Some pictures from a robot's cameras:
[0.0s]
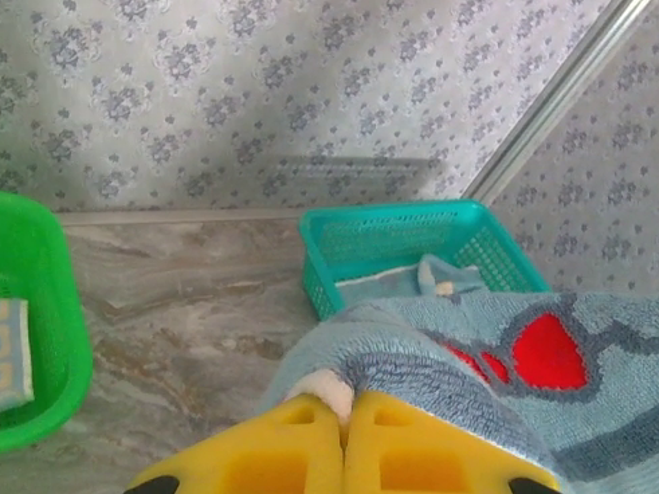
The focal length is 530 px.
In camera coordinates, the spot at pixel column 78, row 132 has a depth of 23.6 inches.
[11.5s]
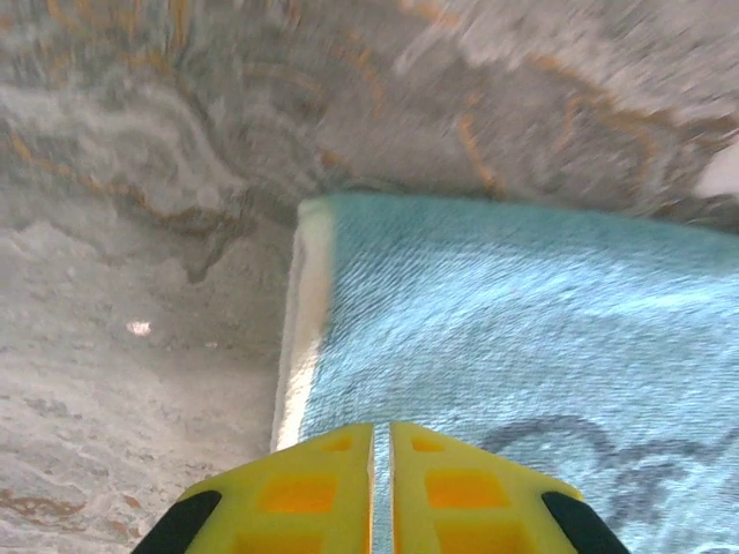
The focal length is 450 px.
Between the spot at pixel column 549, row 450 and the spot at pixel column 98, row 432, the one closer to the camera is the spot at pixel column 98, row 432.
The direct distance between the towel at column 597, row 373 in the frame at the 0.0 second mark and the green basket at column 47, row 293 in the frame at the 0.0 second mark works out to 20.2 inches.
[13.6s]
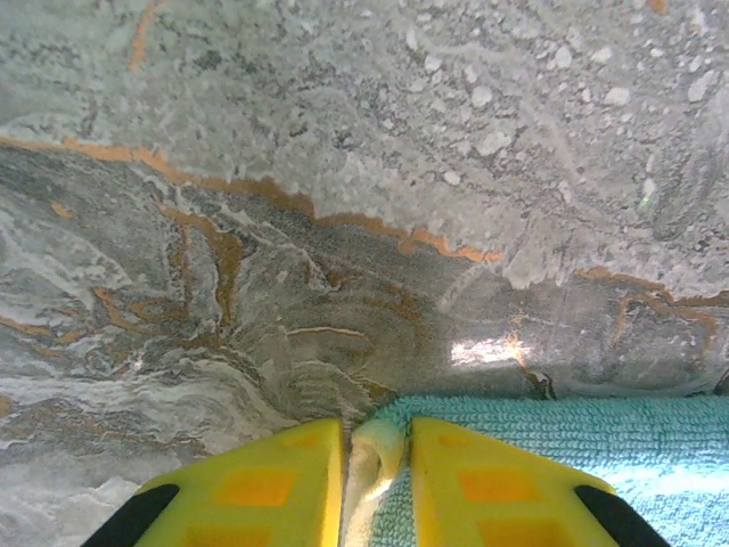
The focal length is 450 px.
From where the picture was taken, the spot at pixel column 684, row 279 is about 3.6 inches away.
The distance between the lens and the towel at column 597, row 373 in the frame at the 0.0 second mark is 6.9 inches.
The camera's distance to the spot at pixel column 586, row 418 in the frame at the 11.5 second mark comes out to 5.1 inches.
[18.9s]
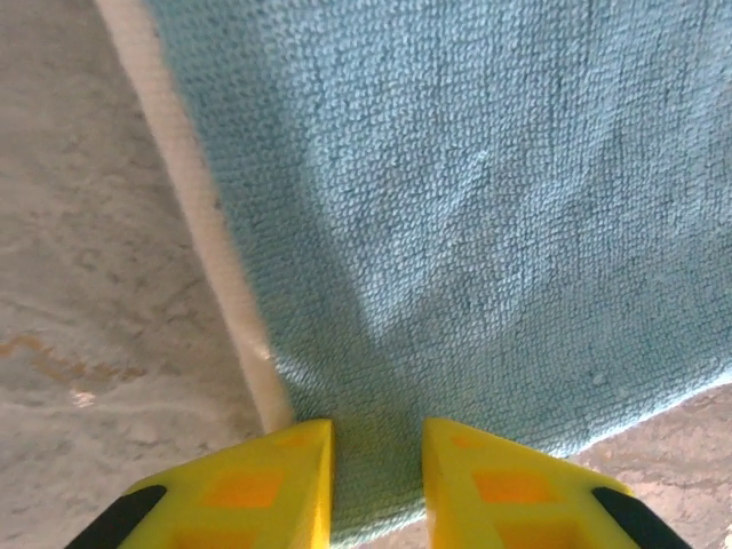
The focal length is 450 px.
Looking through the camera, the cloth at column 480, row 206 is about 3.5 inches away.
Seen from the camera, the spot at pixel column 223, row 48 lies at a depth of 2.9 inches.
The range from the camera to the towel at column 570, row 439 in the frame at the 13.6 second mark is 3.7 inches.
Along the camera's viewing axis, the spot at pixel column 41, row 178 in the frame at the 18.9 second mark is 2.9 inches out.
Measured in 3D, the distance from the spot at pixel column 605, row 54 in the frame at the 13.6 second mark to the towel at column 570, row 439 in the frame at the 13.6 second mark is 2.9 inches.
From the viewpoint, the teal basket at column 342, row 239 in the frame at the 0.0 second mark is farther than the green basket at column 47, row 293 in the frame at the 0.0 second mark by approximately 8.2 inches.
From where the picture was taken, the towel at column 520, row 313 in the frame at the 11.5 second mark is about 4.3 inches away.
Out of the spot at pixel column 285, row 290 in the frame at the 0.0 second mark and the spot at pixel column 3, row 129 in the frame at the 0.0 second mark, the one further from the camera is the spot at pixel column 285, row 290 in the frame at the 0.0 second mark.
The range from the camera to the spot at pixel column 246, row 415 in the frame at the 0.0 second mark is 23.3 inches.
